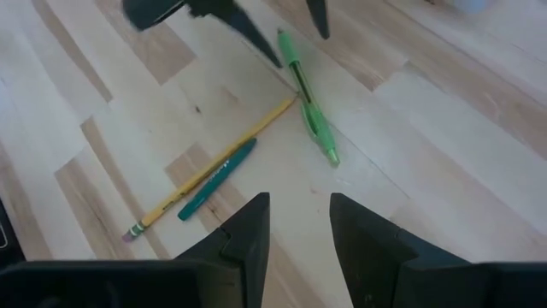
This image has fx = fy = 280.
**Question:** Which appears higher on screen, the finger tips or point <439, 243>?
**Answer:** The finger tips.

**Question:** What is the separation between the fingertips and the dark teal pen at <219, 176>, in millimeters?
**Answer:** 134 millimeters.

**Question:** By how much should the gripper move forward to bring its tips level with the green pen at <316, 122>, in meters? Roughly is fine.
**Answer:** 0.13 meters.

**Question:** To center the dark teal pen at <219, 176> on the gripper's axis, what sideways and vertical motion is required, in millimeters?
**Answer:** Left 57 millimeters, down 41 millimeters.

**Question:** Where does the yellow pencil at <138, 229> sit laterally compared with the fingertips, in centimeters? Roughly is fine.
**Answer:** Left 13 centimeters.

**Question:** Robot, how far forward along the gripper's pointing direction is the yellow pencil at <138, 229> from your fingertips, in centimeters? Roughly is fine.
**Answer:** 10 centimeters.

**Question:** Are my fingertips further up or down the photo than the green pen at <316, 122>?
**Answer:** Down.

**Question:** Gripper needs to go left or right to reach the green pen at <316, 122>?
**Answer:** Right.

